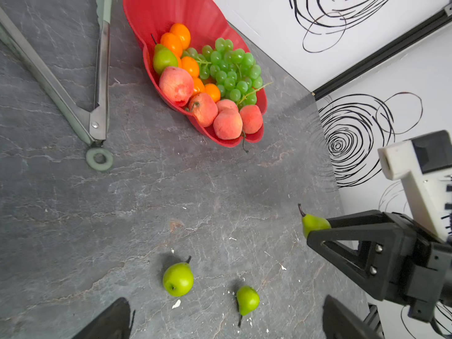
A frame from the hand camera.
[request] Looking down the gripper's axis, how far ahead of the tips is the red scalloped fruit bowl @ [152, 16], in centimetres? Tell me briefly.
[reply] Around 28.9 cm to go.
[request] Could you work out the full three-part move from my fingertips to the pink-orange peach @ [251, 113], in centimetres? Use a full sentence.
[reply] The pink-orange peach @ [251, 113] is 4.2 cm right, 3.9 cm up and 28.1 cm forward.
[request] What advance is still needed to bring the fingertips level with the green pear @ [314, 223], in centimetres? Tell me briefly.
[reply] Around 13.0 cm forward.
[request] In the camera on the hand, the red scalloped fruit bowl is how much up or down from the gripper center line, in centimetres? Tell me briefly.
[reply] Moving 15.6 cm up aligns it.
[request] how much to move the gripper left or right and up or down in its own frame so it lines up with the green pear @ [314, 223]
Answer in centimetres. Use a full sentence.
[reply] It's 10.1 cm right and 5.0 cm down in the gripper's frame.
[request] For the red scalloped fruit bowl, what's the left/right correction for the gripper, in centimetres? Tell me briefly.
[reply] Roughly 9.8 cm left.
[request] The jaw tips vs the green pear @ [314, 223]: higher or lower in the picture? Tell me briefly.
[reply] In the picture, the jaw tips appear lower than the green pear @ [314, 223].
